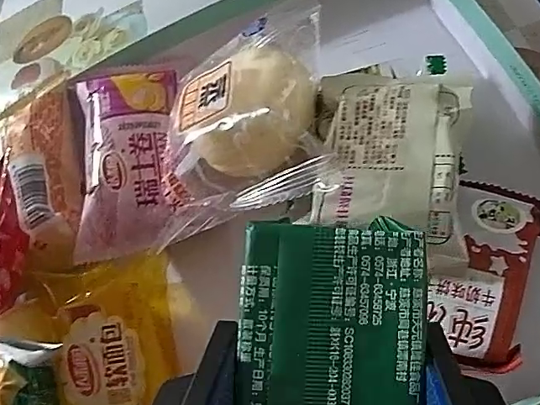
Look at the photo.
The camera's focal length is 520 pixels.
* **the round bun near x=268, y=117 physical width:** 3.1 cm
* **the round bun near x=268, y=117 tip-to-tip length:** 5.3 cm
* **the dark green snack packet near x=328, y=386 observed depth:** 9.7 cm
